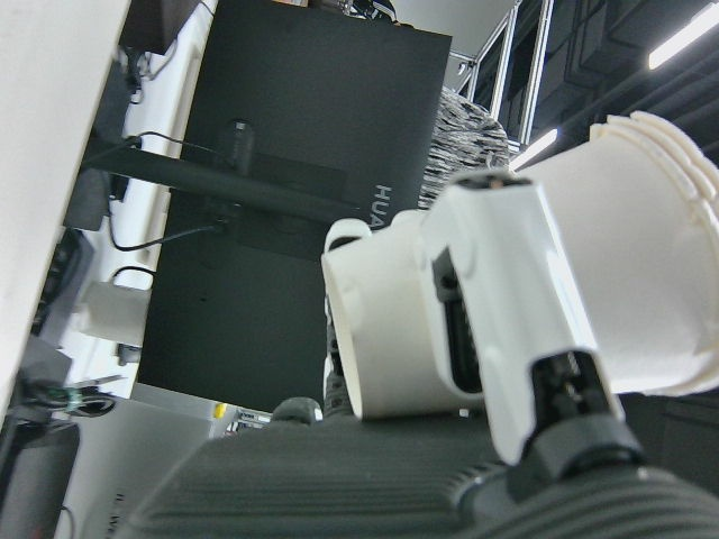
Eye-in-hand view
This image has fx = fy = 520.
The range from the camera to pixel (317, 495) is 8.9 cm.
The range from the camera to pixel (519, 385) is 8.4 cm.
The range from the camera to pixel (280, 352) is 66.6 cm.
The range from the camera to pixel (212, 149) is 67.0 cm.
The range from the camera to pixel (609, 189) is 12.6 cm.
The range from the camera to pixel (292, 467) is 9.7 cm.
